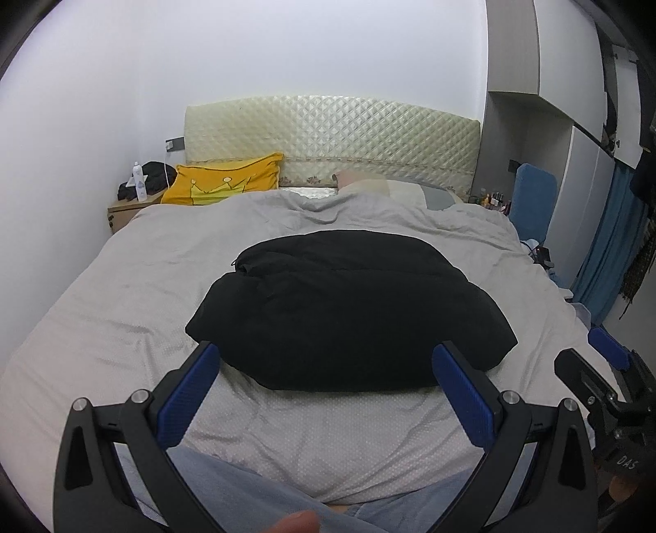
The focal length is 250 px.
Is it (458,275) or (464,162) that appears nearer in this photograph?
(458,275)

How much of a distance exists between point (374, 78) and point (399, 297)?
1.29 m

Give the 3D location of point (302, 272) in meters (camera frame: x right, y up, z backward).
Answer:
(-0.036, -0.004, -0.392)

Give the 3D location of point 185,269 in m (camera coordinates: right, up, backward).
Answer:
(-0.383, 0.001, -0.613)

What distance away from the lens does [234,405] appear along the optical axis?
34.5cm

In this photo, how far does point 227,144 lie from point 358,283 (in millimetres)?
1213

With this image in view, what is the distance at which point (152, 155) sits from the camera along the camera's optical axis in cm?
125.9

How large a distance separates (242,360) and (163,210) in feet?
2.91

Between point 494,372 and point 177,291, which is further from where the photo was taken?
point 177,291

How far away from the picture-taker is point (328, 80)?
1067 millimetres

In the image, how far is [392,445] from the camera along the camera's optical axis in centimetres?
30.2

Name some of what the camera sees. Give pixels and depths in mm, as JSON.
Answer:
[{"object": "quilted headboard", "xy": [332, 144], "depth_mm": 1203}, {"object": "grey bed cover", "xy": [122, 295], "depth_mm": 505}, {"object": "bulky black garment", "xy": [349, 312], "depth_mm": 343}, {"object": "yellow pillow", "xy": [223, 185], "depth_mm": 1079}, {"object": "blue chair", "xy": [533, 197], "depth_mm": 902}, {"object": "nightstand", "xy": [126, 209], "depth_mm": 1031}]

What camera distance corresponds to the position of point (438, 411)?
343 millimetres

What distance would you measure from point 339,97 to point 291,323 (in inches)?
47.77

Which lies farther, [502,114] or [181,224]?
[502,114]

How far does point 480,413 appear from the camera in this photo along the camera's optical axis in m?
0.06

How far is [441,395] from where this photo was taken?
370mm

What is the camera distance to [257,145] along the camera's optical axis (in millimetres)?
1190
